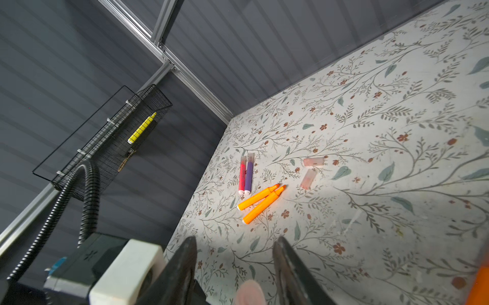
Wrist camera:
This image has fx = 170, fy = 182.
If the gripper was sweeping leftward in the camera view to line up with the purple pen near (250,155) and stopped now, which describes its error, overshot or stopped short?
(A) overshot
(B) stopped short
A
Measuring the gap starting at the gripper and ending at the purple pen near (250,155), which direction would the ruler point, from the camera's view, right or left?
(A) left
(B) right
B
